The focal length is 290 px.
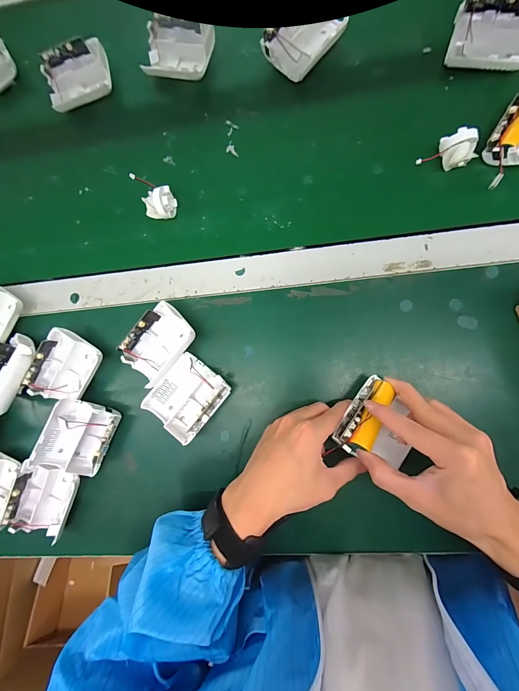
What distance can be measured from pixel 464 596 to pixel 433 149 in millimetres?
443

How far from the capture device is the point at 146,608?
21.7cm

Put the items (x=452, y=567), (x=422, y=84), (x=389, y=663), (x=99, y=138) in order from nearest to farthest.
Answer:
(x=389, y=663) < (x=452, y=567) < (x=422, y=84) < (x=99, y=138)

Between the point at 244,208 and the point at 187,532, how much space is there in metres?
0.353

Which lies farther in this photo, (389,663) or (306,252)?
(306,252)

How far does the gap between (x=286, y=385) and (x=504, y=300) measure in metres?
0.252

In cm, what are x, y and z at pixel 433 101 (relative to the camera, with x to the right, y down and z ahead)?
(20.1, -28.2, 33.7)

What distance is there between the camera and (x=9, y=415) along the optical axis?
1.196 ft

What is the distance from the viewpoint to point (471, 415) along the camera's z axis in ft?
1.020

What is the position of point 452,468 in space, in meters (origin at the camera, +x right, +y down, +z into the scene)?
(0.145, 0.093, 0.220)

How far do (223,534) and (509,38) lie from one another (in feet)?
1.896

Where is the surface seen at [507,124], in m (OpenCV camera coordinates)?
(0.259, -0.231, 0.304)

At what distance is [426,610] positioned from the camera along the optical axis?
23.6 centimetres

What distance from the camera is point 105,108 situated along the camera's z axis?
1.289 ft

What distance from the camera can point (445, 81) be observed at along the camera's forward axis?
1.106 ft

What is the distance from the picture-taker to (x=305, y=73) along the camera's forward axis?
34.6 cm

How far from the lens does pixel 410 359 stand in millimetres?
322

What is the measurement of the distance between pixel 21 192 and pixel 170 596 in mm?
507

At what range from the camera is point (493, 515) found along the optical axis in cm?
21.9

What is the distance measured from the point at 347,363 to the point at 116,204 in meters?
0.355

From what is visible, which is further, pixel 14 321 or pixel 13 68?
pixel 13 68

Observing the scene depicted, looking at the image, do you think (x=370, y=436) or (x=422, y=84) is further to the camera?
(x=422, y=84)

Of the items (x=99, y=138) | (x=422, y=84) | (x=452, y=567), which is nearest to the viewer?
(x=452, y=567)
